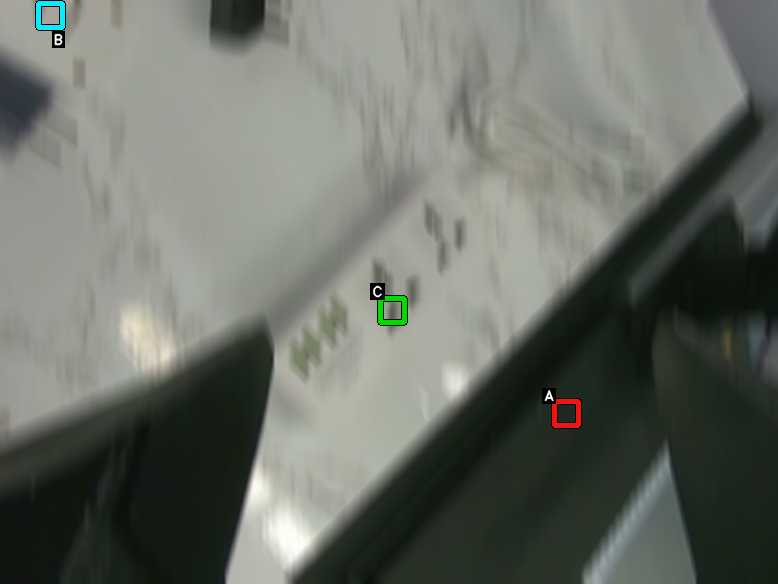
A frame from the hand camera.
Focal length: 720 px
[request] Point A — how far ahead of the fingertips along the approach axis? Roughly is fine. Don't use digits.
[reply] Six inches.
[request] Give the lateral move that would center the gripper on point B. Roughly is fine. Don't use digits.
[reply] Seven inches to the left.
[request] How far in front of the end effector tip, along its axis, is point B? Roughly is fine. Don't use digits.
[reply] Eight inches.
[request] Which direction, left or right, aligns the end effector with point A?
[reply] Right.
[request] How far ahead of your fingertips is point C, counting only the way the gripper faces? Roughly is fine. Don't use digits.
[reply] Six inches.
